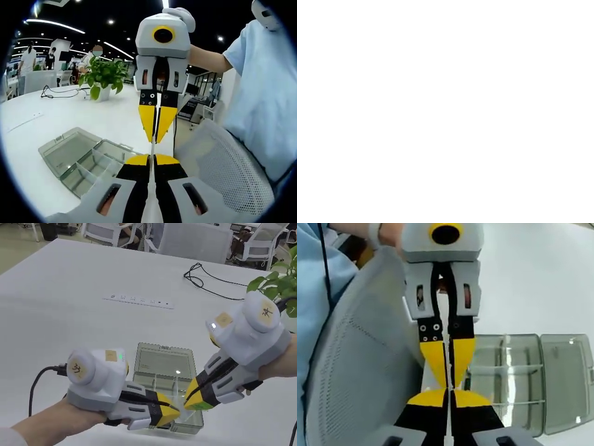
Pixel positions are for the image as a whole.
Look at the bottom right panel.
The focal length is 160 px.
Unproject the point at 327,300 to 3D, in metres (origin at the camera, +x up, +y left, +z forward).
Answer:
(0.046, 0.174, 0.176)

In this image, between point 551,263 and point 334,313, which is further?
point 551,263

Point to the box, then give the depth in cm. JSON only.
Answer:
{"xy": [565, 374], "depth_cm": 19.4}

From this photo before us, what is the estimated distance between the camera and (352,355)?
21.7cm

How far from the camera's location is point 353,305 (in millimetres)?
218

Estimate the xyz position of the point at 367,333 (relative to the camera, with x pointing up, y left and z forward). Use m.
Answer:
(-0.001, 0.134, 0.243)

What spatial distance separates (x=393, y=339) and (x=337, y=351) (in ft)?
0.37

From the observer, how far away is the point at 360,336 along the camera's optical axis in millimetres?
231

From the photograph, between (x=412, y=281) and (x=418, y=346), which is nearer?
(x=412, y=281)

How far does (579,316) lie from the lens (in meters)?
0.25

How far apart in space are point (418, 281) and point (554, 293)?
0.32 m

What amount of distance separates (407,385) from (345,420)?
144 millimetres

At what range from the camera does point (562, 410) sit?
6.73 inches

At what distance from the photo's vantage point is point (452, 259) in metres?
0.14

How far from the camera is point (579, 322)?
0.25 meters

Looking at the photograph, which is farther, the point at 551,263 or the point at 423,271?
the point at 551,263

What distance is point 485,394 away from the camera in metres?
0.24

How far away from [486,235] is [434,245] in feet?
1.45
